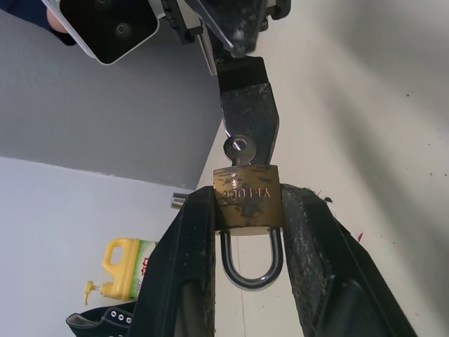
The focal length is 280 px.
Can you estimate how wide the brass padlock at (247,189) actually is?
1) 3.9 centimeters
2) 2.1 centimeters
2) 2.1 centimeters
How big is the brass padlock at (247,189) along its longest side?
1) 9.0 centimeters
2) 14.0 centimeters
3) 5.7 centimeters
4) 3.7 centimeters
3) 5.7 centimeters
